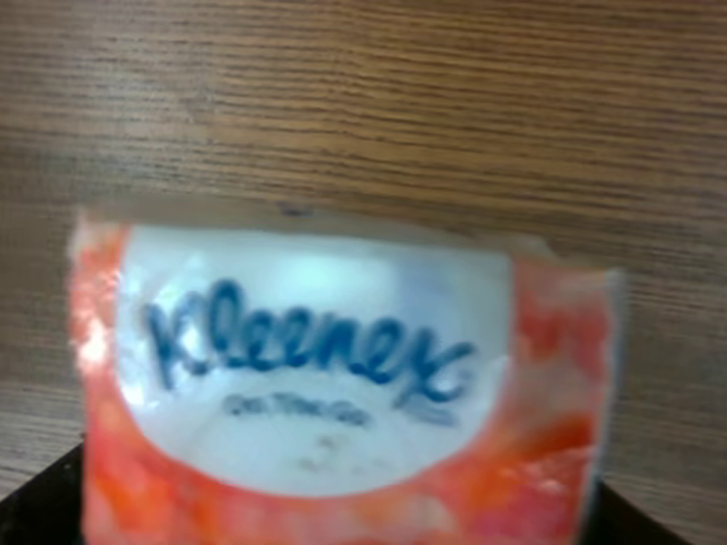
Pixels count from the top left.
Fingertips: closer than 0.07 m to the Kleenex tissue pack at [329, 377]? Answer yes or no.
Answer: yes
